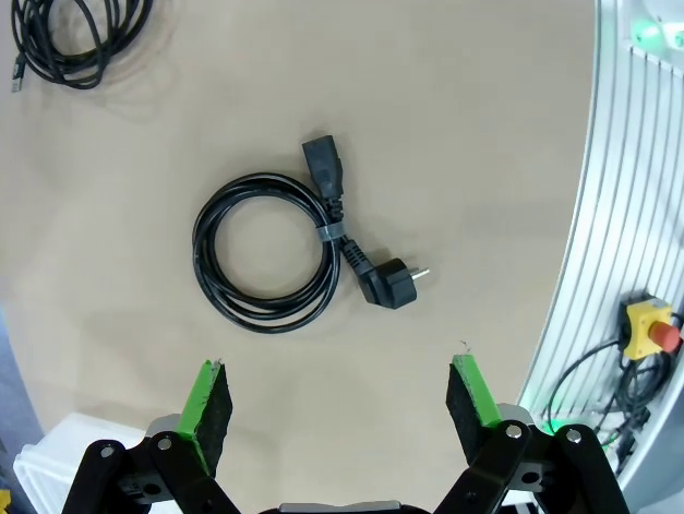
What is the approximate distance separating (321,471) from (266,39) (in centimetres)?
43.6

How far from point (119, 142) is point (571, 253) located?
543mm

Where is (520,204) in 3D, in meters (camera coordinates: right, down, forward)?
(0.150, -0.044, 0.306)

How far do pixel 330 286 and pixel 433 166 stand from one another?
0.123 m

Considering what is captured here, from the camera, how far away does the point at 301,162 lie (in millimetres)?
296

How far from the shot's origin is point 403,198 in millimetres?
306

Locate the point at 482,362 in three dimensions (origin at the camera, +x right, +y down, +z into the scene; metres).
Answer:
(0.136, 0.102, 0.357)

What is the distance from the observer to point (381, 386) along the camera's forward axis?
1.196 feet

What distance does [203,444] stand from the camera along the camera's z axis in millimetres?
99

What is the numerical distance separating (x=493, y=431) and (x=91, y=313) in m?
0.384

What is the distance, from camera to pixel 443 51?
10.53 inches

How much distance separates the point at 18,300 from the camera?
1.108 feet

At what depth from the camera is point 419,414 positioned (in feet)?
1.238

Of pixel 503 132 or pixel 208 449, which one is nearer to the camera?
pixel 208 449

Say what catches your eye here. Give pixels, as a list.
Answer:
- plug cord (332,231)

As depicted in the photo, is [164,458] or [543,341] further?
[543,341]

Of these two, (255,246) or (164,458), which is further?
(255,246)

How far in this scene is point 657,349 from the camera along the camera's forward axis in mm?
452
